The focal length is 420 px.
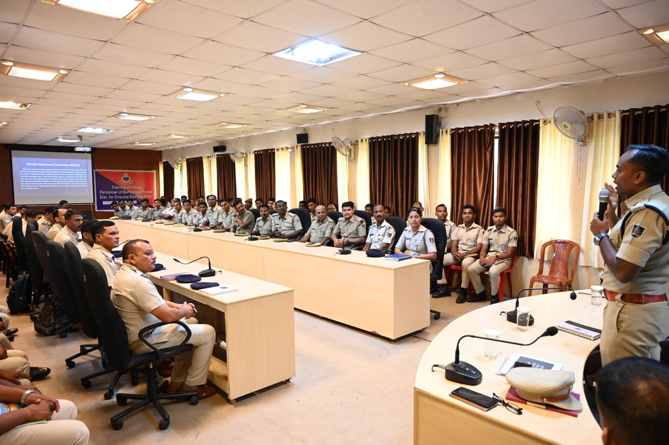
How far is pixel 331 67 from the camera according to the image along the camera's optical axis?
4.15 meters

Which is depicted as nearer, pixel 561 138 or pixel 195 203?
pixel 561 138

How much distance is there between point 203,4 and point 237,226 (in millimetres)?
5576

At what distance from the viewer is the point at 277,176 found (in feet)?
31.4

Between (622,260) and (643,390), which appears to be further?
(622,260)

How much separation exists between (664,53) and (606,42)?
0.82 metres

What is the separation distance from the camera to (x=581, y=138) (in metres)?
4.81

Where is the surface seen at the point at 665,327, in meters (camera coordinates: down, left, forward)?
(0.44, -1.40, 1.76)

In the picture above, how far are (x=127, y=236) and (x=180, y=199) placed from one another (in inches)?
118

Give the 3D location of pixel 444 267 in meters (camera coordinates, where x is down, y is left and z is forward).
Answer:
(0.65, -1.57, 5.95)

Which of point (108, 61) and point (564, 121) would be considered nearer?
point (108, 61)

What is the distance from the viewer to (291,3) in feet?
8.75

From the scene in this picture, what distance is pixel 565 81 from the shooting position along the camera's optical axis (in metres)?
4.82

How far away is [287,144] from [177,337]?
7.14 m

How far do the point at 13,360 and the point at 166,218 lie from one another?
26.7ft

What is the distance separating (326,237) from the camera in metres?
6.31

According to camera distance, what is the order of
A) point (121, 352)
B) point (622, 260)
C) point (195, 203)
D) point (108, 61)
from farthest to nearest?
1. point (195, 203)
2. point (108, 61)
3. point (121, 352)
4. point (622, 260)

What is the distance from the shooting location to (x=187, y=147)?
12.9 meters

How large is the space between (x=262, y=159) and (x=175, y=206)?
2487 millimetres

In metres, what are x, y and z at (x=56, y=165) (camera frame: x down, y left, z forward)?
(-1.61, 7.95, 11.88)

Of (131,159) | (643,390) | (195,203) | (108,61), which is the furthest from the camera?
(131,159)

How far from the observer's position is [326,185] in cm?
834

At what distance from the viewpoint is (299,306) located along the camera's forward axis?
4.85 m
